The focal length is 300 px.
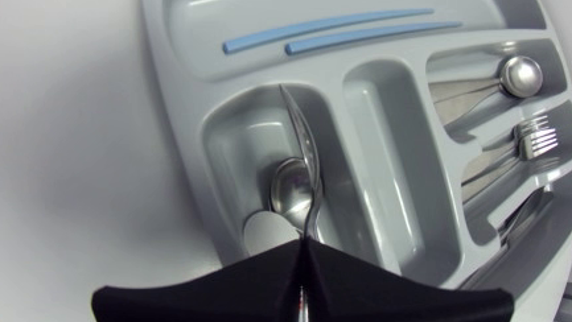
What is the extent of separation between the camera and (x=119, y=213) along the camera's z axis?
136 mm

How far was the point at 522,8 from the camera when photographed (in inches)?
8.46

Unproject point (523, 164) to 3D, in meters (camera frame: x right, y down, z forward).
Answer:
(0.226, 0.002, 0.222)

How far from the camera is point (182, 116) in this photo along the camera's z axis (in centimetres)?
12.0

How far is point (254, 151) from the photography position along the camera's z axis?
156 millimetres

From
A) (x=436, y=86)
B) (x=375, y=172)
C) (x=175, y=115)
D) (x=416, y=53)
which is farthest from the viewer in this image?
(x=436, y=86)

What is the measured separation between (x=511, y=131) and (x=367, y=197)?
0.205 meters

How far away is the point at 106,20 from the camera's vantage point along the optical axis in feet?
0.455

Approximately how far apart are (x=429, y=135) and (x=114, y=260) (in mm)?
178

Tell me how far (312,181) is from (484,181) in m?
0.162

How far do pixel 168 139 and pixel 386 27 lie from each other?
6.40 inches

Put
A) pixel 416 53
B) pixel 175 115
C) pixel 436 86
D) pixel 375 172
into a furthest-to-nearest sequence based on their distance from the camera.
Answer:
pixel 436 86 → pixel 375 172 → pixel 416 53 → pixel 175 115

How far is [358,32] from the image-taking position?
0.599ft

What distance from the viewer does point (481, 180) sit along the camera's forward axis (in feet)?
0.676

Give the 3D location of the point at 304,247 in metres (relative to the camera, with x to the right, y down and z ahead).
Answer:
(0.006, 0.029, 0.097)

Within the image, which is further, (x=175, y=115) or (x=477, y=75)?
(x=477, y=75)

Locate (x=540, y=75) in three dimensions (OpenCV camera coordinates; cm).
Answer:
(26.4, -9.2, 22.0)

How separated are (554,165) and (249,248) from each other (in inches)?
10.95

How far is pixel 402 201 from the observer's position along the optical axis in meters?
0.169

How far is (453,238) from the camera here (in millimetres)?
146

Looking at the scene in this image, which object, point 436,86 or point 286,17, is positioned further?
point 436,86

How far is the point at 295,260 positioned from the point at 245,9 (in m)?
0.146
